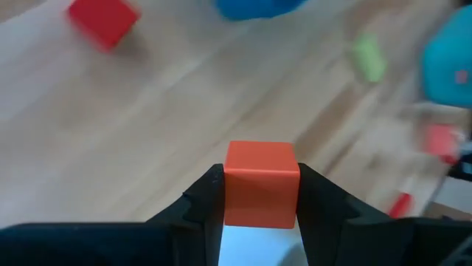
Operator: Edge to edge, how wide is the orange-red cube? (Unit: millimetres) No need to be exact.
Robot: 28
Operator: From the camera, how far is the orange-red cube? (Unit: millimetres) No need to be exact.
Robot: 90
